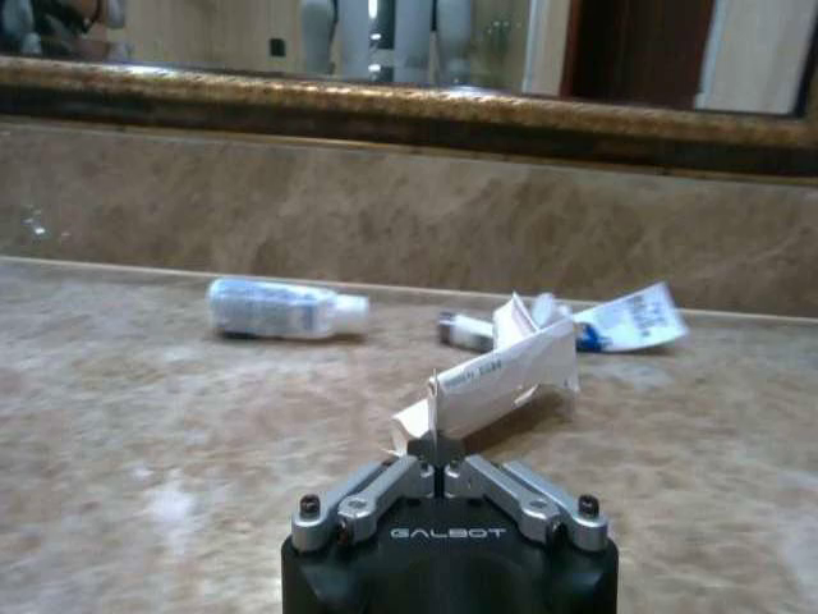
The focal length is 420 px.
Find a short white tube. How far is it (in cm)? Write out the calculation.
Position in the image: (284, 308)
Edges: (209, 305), (367, 314)
Span in the image = sqrt((367 - 209)**2 + (314 - 305)**2) = 158 px
Physical span ~ 13.6 cm
Depth = focal length * physical span / span in the image = 420 * 13.6 / 158 = 36.2 cm
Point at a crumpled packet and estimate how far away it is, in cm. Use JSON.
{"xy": [500, 369], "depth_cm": 26.3}
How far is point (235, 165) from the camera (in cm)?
48.8
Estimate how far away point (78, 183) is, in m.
0.49
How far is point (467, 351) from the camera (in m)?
0.39
